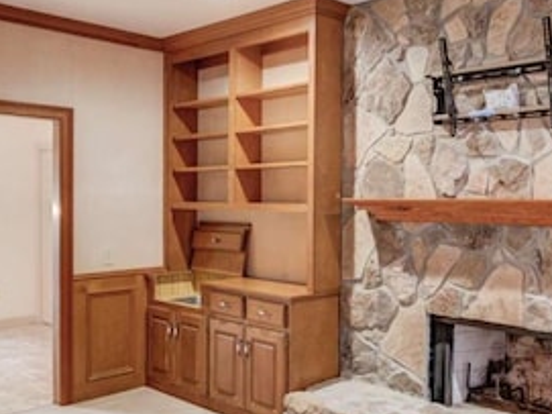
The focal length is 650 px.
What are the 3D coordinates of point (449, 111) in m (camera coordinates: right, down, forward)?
(1.00, -0.55, 3.65)

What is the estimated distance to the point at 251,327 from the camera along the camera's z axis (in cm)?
429

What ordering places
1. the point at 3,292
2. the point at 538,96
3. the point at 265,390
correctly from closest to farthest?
1. the point at 538,96
2. the point at 265,390
3. the point at 3,292

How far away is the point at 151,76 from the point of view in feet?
17.5

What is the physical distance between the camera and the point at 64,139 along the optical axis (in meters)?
4.82

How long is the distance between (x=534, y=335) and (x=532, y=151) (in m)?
0.97

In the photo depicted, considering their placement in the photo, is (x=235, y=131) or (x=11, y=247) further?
(x=11, y=247)

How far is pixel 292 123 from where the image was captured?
4.39 m

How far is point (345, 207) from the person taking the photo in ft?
14.2

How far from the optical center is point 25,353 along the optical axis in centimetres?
647

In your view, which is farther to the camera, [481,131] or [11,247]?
[11,247]

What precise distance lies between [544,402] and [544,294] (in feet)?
2.32

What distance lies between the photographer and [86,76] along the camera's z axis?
4945mm

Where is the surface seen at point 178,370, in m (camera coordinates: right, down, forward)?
(-0.72, 1.22, 4.94)

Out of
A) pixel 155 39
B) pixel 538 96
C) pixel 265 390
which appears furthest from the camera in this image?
pixel 155 39

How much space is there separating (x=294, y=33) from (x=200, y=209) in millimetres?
1534

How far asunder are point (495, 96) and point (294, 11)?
150 cm

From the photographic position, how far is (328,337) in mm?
4253

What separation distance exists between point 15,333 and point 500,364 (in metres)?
5.62

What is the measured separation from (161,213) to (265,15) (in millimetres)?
1883

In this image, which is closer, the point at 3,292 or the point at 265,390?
the point at 265,390

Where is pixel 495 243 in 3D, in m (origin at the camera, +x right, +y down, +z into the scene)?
(1.22, 0.20, 3.49)

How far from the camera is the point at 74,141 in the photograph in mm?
4883
